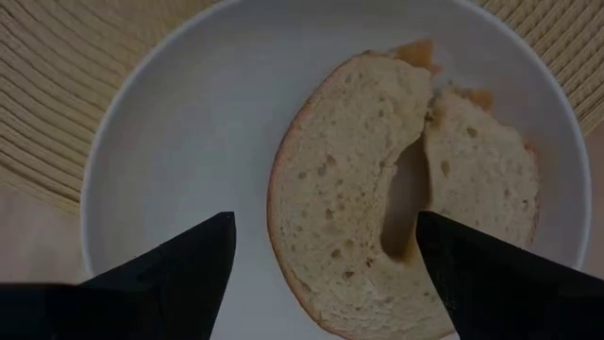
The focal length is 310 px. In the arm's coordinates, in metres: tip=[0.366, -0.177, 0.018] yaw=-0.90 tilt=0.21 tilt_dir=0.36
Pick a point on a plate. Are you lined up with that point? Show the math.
Plate: pixel (210, 98)
Where the gripper would land: (332, 226)
Error right in the picture ≈ -0.043 m
Error up in the picture ≈ 0.046 m
Picture right, in the arm's axes = (cos(yaw), sin(yaw)) = (cos(-0.90), sin(-0.90)) = (0.622, -0.783)
Picture up, in the arm's axes = (-sin(yaw), cos(yaw)) = (0.783, 0.622)
Move = error right · picture right + error up · picture up = -0.043 · (0.622, -0.783) + 0.046 · (0.783, 0.622) = (0.009, 0.062) m
New position = tip + move = (0.366, -0.177) + (0.009, 0.062) = (0.375, -0.115) m
Distance to move = √(0.009² + 0.062²) = 0.063 m
Lined up (within 0.02 m)? 0.063 ≥ 0.02, so no
